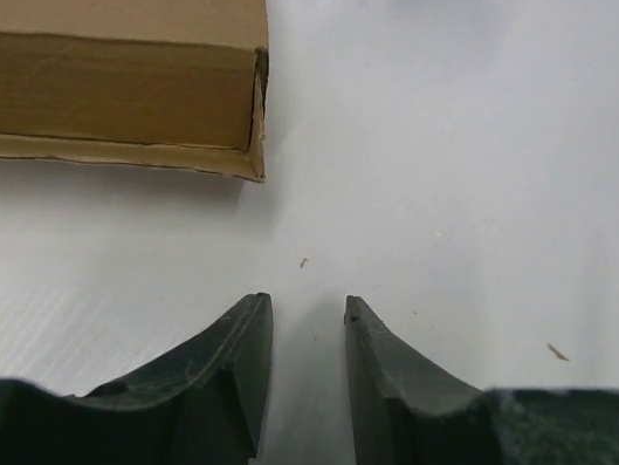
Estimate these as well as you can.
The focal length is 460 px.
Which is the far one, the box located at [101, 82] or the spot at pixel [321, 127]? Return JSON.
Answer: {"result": "spot at pixel [321, 127]"}
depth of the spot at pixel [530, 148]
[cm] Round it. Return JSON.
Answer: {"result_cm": 22}
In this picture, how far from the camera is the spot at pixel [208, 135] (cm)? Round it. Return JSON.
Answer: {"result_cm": 15}
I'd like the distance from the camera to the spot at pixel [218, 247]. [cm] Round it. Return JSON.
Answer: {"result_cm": 17}
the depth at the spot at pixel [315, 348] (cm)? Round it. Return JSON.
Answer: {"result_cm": 16}
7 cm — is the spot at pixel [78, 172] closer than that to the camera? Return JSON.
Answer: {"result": false}
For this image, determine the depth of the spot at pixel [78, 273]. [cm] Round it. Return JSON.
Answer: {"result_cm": 16}
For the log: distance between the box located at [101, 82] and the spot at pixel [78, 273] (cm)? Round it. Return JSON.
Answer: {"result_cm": 6}
